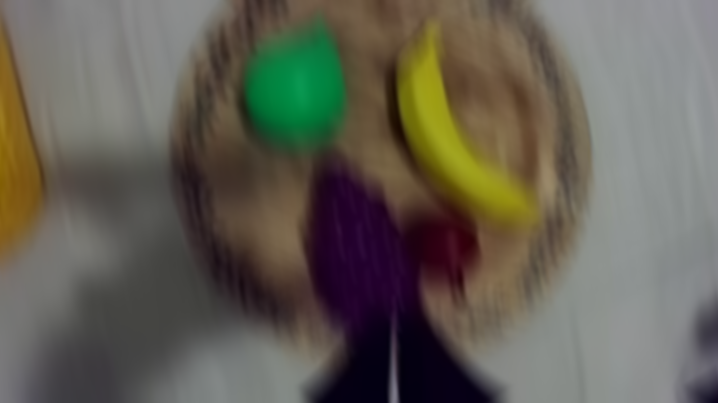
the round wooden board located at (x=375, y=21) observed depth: 36.4 cm.
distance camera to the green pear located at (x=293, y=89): 30.0 cm.
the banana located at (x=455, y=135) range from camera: 33.7 cm.
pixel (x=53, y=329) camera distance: 33.7 cm.
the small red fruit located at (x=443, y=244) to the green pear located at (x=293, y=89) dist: 14.0 cm.
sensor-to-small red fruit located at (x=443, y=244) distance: 33.0 cm.
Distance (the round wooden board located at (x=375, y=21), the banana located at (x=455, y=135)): 11.1 cm.
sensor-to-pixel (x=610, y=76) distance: 39.4 cm.
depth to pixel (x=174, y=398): 35.0 cm.
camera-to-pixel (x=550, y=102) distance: 37.5 cm.
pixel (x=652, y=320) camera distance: 40.1 cm.
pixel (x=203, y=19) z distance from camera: 35.2 cm.
